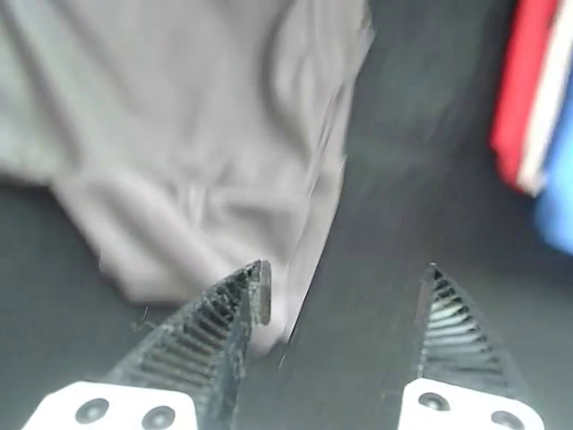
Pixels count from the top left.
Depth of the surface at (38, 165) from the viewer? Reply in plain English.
In camera coordinates, the surface at (38, 165) has a depth of 0.216 meters.
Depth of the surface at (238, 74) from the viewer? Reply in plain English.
In camera coordinates, the surface at (238, 74) has a depth of 0.223 meters.
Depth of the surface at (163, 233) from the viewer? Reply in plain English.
In camera coordinates, the surface at (163, 233) has a depth of 0.221 meters.
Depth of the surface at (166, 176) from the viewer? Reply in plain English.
In camera coordinates, the surface at (166, 176) has a depth of 0.222 meters.
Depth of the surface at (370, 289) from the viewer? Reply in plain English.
In camera coordinates, the surface at (370, 289) has a depth of 0.234 meters.
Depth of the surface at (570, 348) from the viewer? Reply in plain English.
In camera coordinates, the surface at (570, 348) has a depth of 0.248 meters.
